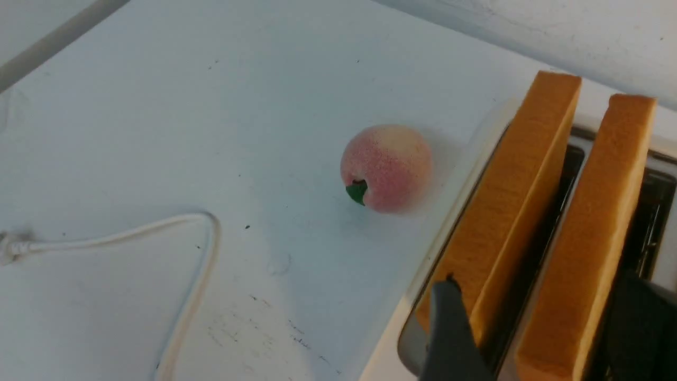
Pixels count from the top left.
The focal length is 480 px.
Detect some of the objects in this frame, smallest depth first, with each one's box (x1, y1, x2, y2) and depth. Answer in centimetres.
1. orange bread slice: [516, 95, 656, 381], 15.1 cm
2. orange bread slice: [415, 72, 581, 346], 17.2 cm
3. pink peach: [341, 124, 432, 213], 39.3 cm
4. white cord: [0, 213, 221, 381], 48.2 cm

